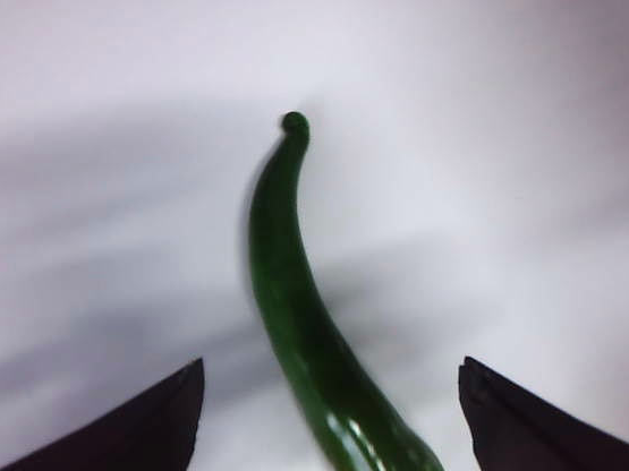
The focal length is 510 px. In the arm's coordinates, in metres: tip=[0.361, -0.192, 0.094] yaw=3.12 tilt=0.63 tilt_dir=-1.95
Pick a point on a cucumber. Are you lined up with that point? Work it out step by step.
Cucumber: at (303, 307)
Where the gripper would land if it went straight down: (301, 380)
Offset right in the picture ≈ 0.000 m
Offset up in the picture ≈ 0.025 m
Picture right, in the arm's axes = (cos(yaw), sin(yaw)) = (cos(3.12), sin(3.12)) = (-1.000, 0.022)
Picture up, in the arm's axes = (-sin(yaw), cos(yaw)) = (-0.022, -1.000)
Move = offset right * picture right + offset up * picture up = 0.000 * (-1.000, 0.022) + 0.025 * (-0.022, -1.000) = (-0.001, -0.025) m
Goal = tip + move = (0.361, -0.192) + (-0.001, -0.025) = (0.360, -0.217) m
Distance to move = sqrt((-0.001)^2 + (-0.025)^2) = 0.025 m
Lined up (within 0.02 m)? 0.025 >= 0.02, so no
